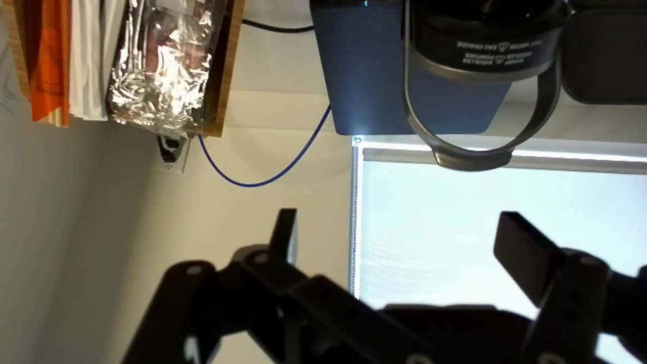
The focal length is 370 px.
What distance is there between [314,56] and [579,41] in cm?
52.5

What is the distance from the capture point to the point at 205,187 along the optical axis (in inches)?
35.23

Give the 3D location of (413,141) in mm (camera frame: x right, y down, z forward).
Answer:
(227, -110, 966)

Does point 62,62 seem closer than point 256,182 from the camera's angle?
Yes

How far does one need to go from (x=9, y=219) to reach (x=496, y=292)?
3.517 feet

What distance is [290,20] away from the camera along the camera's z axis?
72.6cm

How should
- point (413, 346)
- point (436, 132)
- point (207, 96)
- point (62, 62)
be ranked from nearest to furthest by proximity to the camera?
1. point (413, 346)
2. point (62, 62)
3. point (207, 96)
4. point (436, 132)

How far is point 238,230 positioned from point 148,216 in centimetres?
21.2

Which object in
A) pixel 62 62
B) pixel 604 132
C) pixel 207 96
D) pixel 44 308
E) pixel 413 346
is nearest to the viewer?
pixel 413 346

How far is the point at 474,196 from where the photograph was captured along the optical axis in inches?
39.45

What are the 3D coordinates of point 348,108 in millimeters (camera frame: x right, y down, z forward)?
(27, -93, 457)

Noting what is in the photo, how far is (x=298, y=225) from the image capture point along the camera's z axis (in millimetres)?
881

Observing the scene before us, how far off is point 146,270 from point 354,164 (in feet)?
1.78

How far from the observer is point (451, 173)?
40.17 inches

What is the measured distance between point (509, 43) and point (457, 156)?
0.10m

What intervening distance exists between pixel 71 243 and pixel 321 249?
0.57m

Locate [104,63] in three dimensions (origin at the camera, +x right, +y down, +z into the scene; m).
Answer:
(-0.183, -0.100, 0.308)

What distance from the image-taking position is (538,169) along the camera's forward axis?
1033 millimetres

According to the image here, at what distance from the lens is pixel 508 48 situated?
245mm

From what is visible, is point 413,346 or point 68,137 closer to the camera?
point 413,346

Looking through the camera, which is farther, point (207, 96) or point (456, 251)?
point (456, 251)

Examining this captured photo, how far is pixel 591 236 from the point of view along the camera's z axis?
0.98 meters

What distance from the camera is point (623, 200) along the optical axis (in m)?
1.01
